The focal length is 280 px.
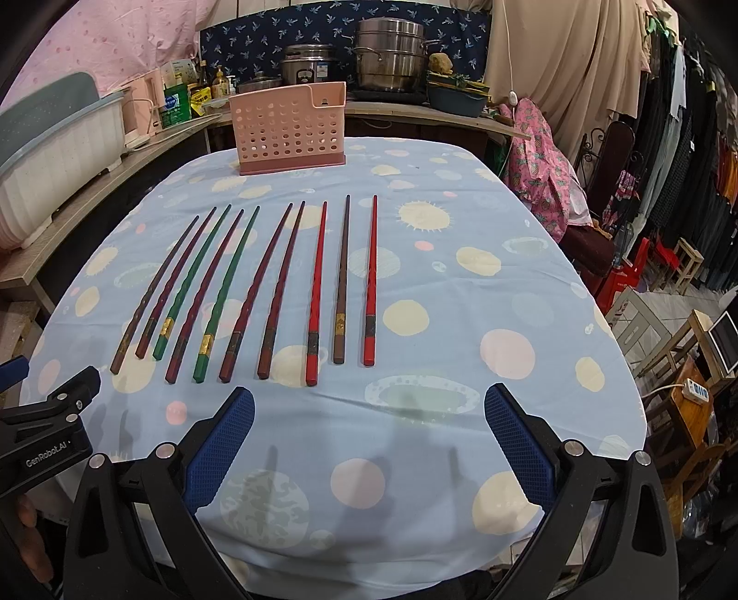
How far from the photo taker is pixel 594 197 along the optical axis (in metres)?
1.025

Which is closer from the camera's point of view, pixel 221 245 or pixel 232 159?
pixel 221 245

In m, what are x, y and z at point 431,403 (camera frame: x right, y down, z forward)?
(0.038, 0.059, 0.172)

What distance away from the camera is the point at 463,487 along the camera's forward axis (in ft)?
0.443

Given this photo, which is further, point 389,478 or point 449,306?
point 449,306

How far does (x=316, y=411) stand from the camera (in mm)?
166

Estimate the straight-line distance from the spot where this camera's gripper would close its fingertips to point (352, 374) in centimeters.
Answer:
5.7

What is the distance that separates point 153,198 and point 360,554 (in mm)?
584

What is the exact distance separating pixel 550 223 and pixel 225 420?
46.79 inches

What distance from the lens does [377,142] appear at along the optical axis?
538 mm

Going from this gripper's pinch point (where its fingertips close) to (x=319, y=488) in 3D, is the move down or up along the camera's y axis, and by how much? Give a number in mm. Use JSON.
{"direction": "down", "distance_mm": 61}

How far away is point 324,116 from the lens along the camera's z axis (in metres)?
0.362

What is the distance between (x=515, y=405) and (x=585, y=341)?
0.181 m

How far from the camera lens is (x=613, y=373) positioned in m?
0.181

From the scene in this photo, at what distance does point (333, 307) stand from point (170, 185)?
0.470 metres

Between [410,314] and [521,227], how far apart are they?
0.735 ft

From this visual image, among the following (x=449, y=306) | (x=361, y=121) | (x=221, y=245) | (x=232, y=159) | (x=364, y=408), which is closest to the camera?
(x=364, y=408)

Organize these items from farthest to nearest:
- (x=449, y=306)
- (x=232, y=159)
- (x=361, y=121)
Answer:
(x=361, y=121) > (x=232, y=159) > (x=449, y=306)

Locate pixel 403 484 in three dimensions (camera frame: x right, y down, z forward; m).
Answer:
(0.018, 0.097, 0.137)

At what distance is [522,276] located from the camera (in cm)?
25.8

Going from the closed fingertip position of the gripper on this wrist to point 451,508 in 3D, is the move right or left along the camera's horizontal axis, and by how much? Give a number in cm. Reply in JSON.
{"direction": "right", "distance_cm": 4.4}

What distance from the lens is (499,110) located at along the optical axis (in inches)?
38.91

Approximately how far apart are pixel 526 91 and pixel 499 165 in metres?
0.524

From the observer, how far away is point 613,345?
0.662 feet

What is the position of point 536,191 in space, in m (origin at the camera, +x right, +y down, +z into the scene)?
(0.624, -0.446, 0.880)

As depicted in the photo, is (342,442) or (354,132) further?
(354,132)

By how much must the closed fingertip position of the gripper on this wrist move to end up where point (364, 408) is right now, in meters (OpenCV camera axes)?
(-0.005, 0.024, 0.040)
